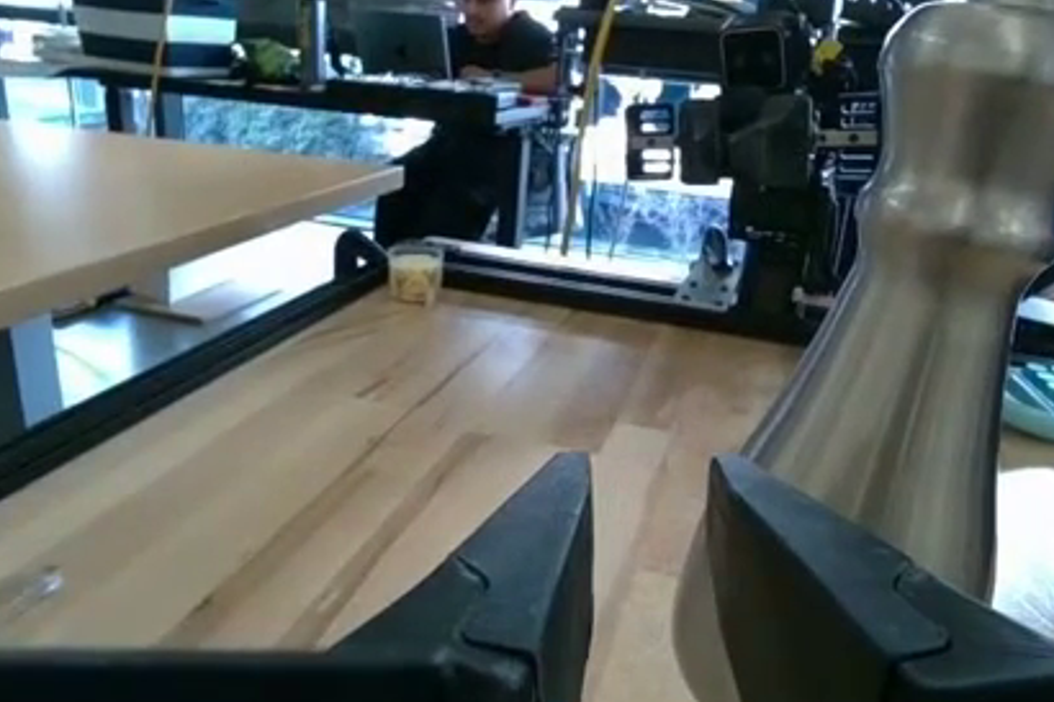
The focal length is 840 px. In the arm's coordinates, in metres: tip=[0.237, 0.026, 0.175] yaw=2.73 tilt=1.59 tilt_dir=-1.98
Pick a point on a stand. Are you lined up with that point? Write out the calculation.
Stand: at (960, 263)
Spot straight below the gripper: below the image
Error right in the image ≈ 0.053 m
Error up in the image ≈ 0.034 m
Image right, in the arm's axes = (cos(yaw), sin(yaw)) = (cos(2.73), sin(2.73)) = (-0.916, 0.400)
Image up, in the arm's axes = (-sin(yaw), cos(yaw)) = (-0.400, -0.916)
Move = error right × image right + error up × image up = 0.053 × (-0.916, 0.400) + 0.034 × (-0.400, -0.916) = (-0.062, -0.010) m
Target = tip + move = (0.237, 0.026) + (-0.062, -0.010) = (0.175, 0.016) m
Length of the move = √((-0.062)² + (-0.010)²) = 0.063 m
Lined up (within 0.02 m)? 0.063 ≥ 0.02, so no
